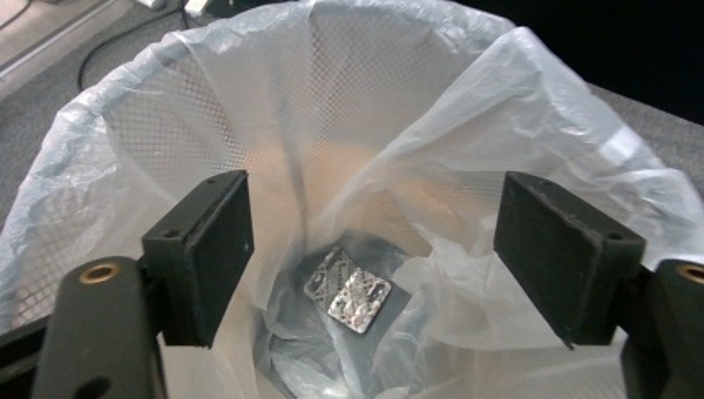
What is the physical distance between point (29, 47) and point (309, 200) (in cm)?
165.9

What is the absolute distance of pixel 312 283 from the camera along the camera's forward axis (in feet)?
1.165

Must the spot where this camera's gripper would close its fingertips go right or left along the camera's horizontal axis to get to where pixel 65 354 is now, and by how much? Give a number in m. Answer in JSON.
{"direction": "left", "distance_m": 0.051}

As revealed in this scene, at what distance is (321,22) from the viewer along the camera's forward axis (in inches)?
6.79

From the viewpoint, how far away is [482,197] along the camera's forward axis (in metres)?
0.216

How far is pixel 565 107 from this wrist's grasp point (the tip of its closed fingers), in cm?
9.4

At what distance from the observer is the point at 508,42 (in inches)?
6.24

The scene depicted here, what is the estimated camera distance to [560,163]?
0.157m

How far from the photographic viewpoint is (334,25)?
17.4 cm

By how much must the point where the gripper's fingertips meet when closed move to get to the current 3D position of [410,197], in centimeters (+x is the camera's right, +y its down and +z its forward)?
(3.5, -0.9, 16.1)

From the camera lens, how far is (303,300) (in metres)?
0.351

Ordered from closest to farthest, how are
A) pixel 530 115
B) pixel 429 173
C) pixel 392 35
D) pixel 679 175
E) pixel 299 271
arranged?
1. pixel 679 175
2. pixel 530 115
3. pixel 392 35
4. pixel 429 173
5. pixel 299 271

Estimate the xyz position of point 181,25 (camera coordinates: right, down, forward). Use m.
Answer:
(-0.672, -0.686, 1.412)

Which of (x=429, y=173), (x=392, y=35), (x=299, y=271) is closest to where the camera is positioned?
(x=392, y=35)

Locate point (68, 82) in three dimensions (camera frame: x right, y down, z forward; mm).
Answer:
(-1010, -419, 1275)

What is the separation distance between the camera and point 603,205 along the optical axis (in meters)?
0.146

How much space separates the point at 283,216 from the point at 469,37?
20.0cm

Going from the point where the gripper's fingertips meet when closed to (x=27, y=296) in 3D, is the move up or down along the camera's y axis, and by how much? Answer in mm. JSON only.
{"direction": "down", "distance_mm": 23}

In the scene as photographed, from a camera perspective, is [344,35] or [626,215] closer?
[626,215]

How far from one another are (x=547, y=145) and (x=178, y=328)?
0.154m

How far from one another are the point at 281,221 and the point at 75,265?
184mm

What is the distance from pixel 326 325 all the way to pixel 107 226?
242 mm

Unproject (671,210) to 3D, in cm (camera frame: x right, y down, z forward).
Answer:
(11.2, 0.4, 12.5)

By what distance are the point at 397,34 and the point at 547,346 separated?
16.0cm

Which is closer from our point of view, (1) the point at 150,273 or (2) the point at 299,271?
(1) the point at 150,273

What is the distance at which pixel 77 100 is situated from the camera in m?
0.136

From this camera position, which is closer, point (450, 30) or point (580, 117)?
point (580, 117)
